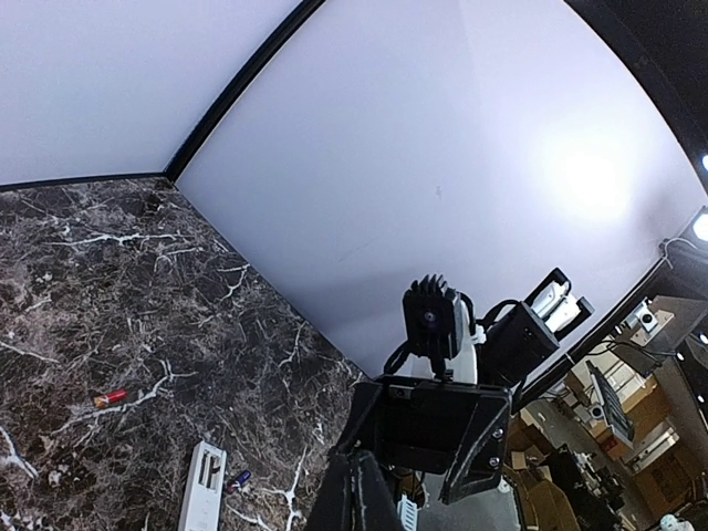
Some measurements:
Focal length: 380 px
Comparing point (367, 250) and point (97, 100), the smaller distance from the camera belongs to point (97, 100).
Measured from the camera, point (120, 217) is 58.0 centimetres away.
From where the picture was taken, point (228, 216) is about 88.6 centimetres away.
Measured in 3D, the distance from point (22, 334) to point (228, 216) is 61.7 centimetres.
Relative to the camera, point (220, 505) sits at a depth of 35.0 centimetres.
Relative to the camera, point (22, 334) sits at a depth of 30.5 centimetres.
